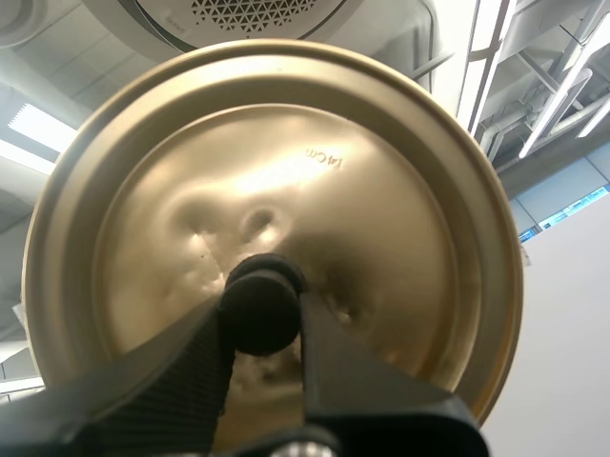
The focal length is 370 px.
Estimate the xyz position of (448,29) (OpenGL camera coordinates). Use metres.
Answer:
(0.402, 0.584, -1.080)

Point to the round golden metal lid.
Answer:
(382, 208)

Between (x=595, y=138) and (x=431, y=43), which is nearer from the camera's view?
(x=431, y=43)

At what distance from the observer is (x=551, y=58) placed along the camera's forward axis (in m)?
1.68

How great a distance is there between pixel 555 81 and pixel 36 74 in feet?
6.20

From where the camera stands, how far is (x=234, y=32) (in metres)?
0.61

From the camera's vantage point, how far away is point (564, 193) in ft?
8.60

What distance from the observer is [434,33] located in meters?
1.10

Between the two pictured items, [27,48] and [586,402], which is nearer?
[586,402]

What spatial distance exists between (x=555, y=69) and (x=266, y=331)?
2.08m

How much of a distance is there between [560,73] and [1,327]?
2626 mm

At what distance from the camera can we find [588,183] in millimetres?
2598

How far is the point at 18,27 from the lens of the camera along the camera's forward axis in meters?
0.65

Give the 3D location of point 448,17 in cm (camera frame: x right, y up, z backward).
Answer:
(38.8, 59.7, -104.3)

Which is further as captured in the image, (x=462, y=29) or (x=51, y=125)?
(x=462, y=29)

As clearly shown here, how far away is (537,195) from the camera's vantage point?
2651 millimetres

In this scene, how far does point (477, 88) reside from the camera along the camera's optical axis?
1246 mm

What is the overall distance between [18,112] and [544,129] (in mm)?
2085
